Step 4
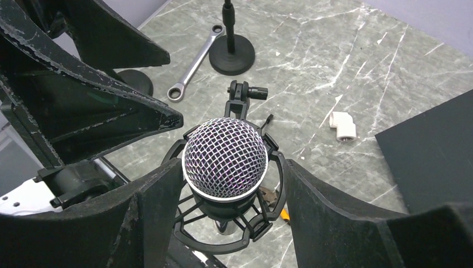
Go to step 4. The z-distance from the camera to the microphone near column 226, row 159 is 130mm.
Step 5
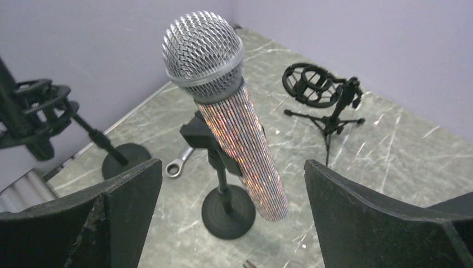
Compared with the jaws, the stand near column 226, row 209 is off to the left.
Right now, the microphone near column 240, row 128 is 39mm from the gripper tips.
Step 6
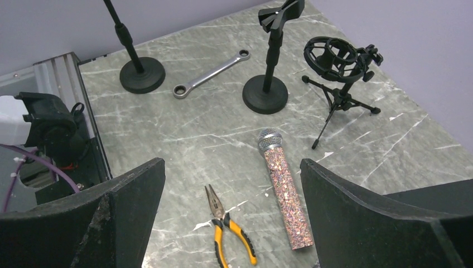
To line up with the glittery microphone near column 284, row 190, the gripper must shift right.
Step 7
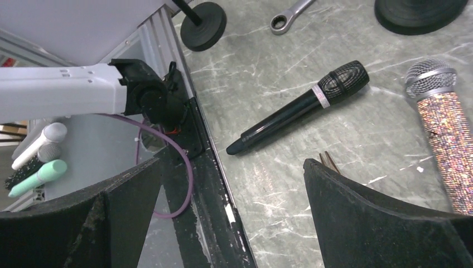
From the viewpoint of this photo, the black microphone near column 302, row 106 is 352mm away.
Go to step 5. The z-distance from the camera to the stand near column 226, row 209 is 461mm.
